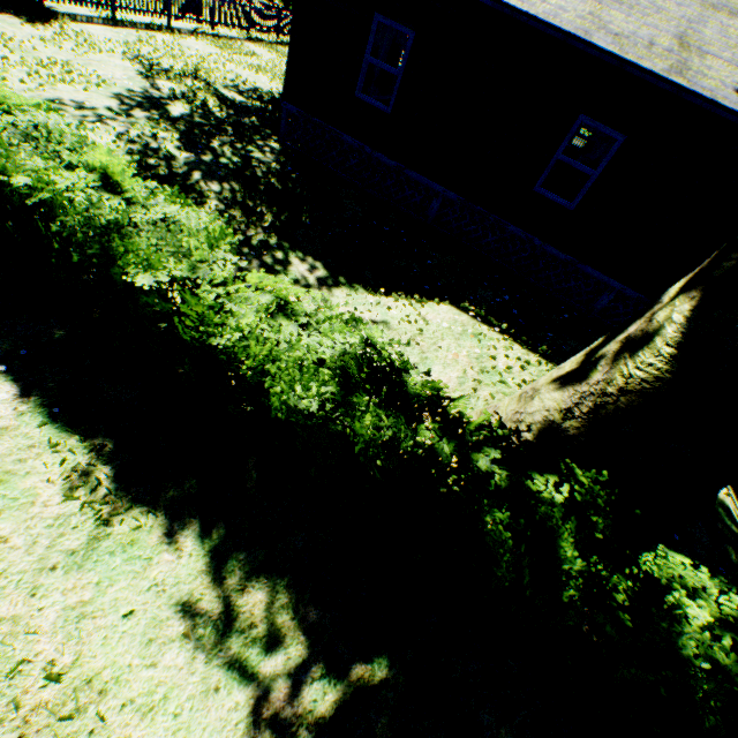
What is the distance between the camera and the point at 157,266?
11.1ft

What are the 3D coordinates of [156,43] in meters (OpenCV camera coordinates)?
(-7.67, -11.75, 13.30)

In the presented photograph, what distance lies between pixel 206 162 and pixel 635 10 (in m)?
9.24

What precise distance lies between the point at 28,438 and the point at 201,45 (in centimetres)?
1840

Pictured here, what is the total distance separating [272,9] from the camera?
19.5 m

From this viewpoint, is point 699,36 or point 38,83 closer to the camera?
point 699,36

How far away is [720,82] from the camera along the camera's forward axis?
6207 mm

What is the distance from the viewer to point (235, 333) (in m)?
3.17

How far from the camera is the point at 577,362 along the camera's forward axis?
4.22 metres

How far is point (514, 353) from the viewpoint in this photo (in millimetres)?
6598

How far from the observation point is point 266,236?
7348mm

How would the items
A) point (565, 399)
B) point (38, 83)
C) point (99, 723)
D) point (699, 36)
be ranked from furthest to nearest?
point (38, 83) > point (699, 36) > point (565, 399) > point (99, 723)

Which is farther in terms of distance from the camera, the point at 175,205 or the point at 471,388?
the point at 471,388

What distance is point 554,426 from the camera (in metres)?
3.86

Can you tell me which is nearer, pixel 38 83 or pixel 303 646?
pixel 303 646

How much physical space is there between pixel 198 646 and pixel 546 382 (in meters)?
4.26

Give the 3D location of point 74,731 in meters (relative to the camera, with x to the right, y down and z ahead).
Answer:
(-1.94, 2.39, 2.43)

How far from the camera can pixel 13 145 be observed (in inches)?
156

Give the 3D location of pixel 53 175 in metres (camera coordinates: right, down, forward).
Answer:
(-3.25, -1.99, 3.80)

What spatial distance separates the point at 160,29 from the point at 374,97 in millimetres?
9064

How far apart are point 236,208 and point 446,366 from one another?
17.9 ft

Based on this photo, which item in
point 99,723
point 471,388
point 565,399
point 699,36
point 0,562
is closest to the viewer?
point 99,723

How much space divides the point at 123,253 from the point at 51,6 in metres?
16.6
